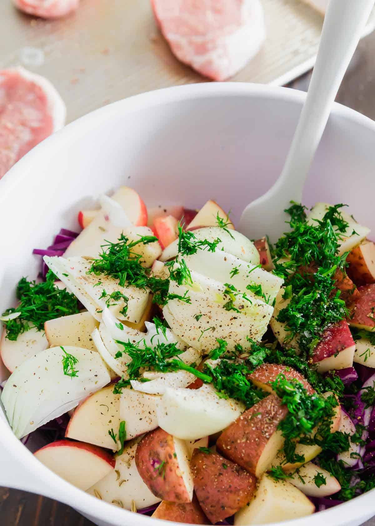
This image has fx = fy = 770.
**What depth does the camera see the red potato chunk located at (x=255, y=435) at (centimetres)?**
37.7 centimetres

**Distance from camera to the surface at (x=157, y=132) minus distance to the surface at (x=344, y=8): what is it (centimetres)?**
9.7 centimetres

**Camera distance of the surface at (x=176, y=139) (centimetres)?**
49.5 centimetres

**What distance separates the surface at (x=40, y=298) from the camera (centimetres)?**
44.6 centimetres

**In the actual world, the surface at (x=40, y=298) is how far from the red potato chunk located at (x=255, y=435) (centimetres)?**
15.2 centimetres

